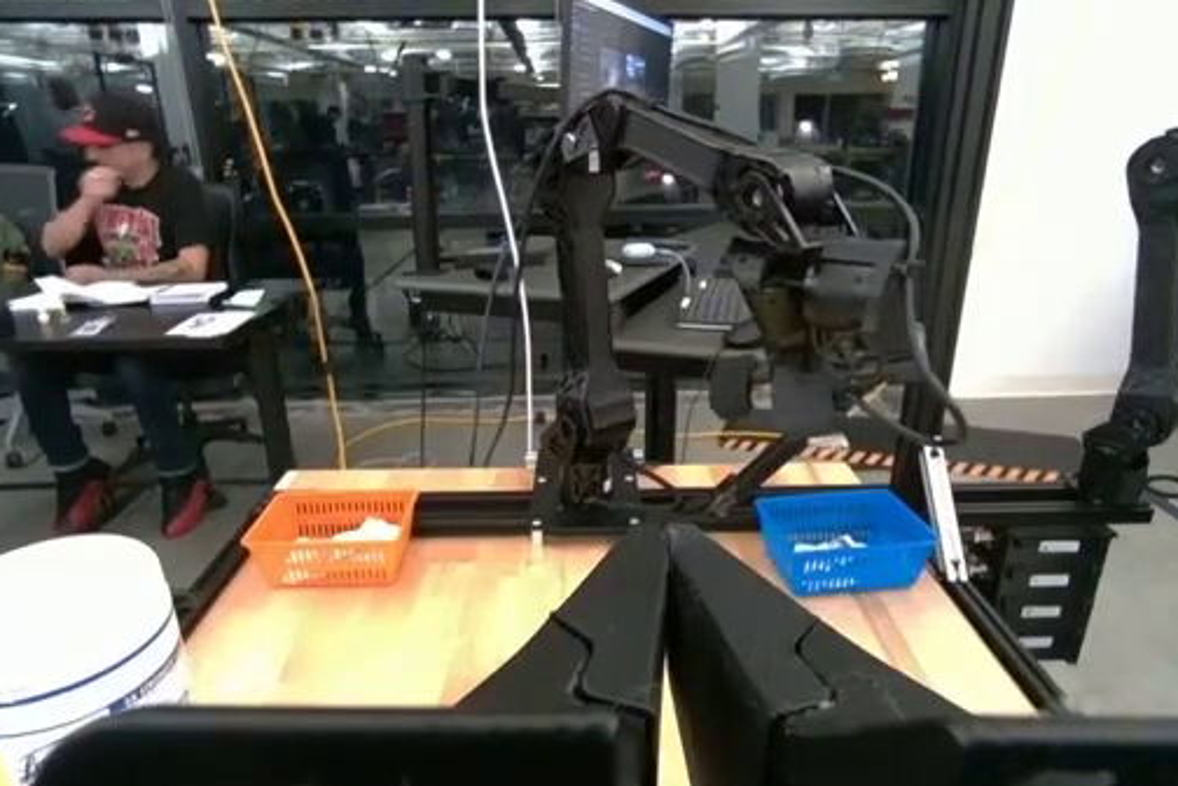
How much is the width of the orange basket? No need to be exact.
0.16 meters.
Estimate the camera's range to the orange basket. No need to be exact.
0.75 meters.
